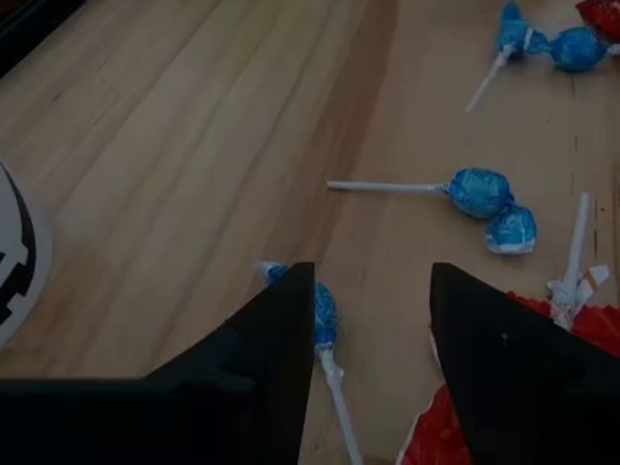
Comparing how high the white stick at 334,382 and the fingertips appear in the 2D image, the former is lower.
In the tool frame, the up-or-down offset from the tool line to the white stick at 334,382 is 2.1 in down.
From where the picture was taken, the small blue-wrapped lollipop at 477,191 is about 7.3 in away.
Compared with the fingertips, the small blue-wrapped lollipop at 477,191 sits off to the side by 1.7 in right.
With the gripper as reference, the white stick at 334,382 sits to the left.
